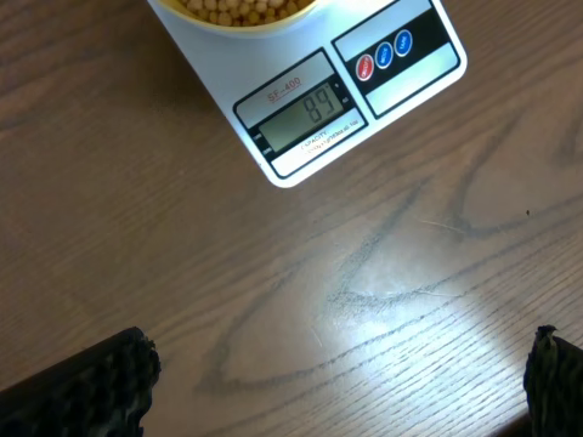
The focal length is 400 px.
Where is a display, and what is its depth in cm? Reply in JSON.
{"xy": [316, 108], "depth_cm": 24.8}
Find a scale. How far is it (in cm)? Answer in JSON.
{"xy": [311, 85], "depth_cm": 24.4}
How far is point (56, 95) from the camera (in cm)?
25.2
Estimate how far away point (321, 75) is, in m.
0.244
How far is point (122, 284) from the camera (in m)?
0.268
